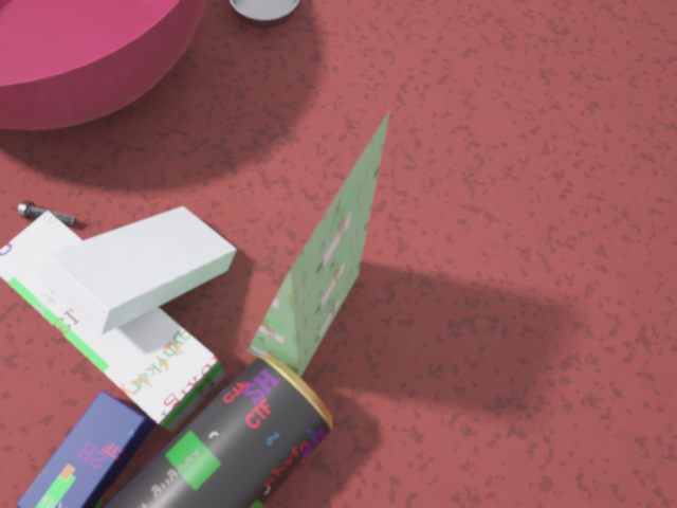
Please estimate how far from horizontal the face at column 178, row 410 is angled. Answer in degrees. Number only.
89
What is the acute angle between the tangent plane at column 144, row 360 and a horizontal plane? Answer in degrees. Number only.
0
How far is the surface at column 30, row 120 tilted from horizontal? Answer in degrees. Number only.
70
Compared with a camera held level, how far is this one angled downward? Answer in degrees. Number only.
66
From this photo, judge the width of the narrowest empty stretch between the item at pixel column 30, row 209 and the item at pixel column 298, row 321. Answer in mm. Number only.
132
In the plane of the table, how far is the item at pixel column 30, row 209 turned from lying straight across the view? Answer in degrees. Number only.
14
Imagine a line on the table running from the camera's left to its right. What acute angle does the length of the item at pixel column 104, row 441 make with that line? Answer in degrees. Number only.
60
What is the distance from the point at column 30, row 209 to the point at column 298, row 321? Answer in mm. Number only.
214
